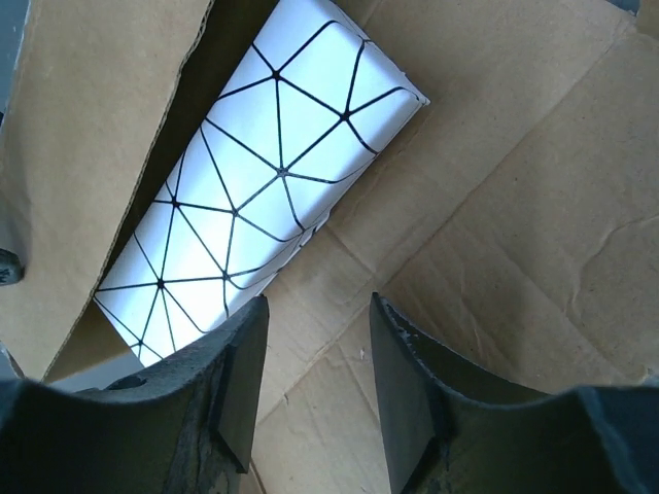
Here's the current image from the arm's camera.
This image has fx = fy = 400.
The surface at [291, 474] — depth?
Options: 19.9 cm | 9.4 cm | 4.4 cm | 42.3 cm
19.9 cm
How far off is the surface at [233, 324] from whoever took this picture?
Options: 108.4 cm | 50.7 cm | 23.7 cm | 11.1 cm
11.1 cm
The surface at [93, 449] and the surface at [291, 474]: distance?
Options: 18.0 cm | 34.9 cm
18.0 cm
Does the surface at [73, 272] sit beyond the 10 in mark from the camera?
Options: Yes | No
No
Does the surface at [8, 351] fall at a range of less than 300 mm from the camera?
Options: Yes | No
Yes
